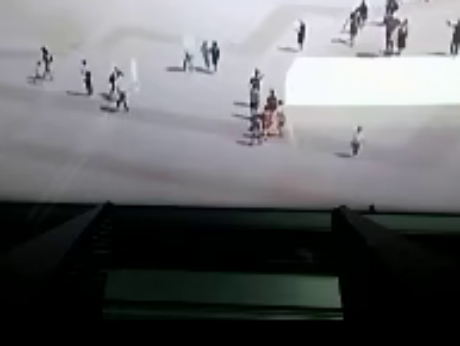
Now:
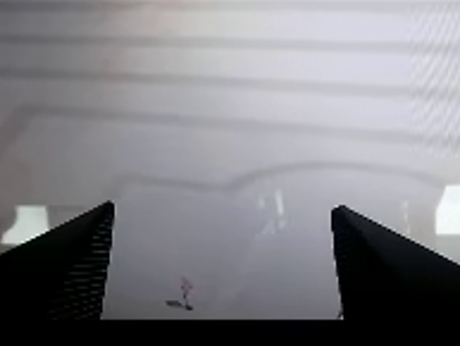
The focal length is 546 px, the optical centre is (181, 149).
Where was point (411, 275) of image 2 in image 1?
on the gripper
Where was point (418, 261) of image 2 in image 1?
on the gripper
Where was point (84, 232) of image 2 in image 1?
on the gripper
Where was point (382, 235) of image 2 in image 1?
on the gripper
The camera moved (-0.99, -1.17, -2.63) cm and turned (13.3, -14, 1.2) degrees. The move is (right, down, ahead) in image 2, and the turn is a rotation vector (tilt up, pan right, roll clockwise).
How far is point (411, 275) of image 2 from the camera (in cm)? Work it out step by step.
In image 1: it moves with the camera, so can't triangulate
Depth by eye ≈ 13.0 cm
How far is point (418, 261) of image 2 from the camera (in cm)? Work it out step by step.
In image 1: it moves with the camera, so can't triangulate
Depth by eye ≈ 13.1 cm
